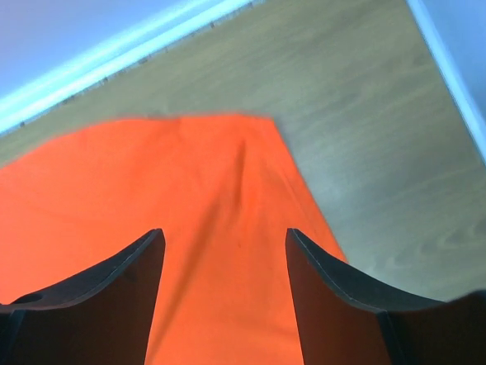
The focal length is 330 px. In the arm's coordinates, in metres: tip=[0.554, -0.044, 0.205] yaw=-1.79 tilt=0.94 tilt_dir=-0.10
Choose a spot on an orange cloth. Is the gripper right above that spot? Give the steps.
Orange cloth: at (216, 181)
Going straight down, the gripper lands at: (261, 222)
Offset right in the picture ≈ -0.045 m
Offset up in the picture ≈ 0.043 m
Picture right, in the arm's axes = (cos(yaw), sin(yaw)) = (cos(-1.79), sin(-1.79)) = (-0.217, -0.976)
Picture up, in the arm's axes = (-sin(yaw), cos(yaw)) = (0.976, -0.217)
Move = offset right * picture right + offset up * picture up = -0.045 * (-0.217, -0.976) + 0.043 * (0.976, -0.217) = (0.052, 0.035) m
Target = tip + move = (0.554, -0.044) + (0.052, 0.035) = (0.606, -0.009) m
Length of the move = sqrt(0.052^2 + 0.035^2) = 0.063 m
Lined up (within 0.02 m)? 0.063 >= 0.02, so no
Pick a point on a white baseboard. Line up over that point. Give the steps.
White baseboard: at (153, 35)
Going straight down, the gripper lands at: (261, 222)
Offset right in the picture ≈ -0.114 m
Offset up in the picture ≈ 0.205 m
Picture right, in the arm's axes = (cos(yaw), sin(yaw)) = (cos(-1.79), sin(-1.79)) = (-0.217, -0.976)
Picture up, in the arm's axes = (-sin(yaw), cos(yaw)) = (0.976, -0.217)
Move = offset right * picture right + offset up * picture up = -0.114 * (-0.217, -0.976) + 0.205 * (0.976, -0.217) = (0.225, 0.067) m
Target = tip + move = (0.554, -0.044) + (0.225, 0.067) = (0.779, 0.023) m
Length of the move = sqrt(0.225^2 + 0.067^2) = 0.235 m
Lined up before moving (within 0.02 m)? 0.235 >= 0.02, so no
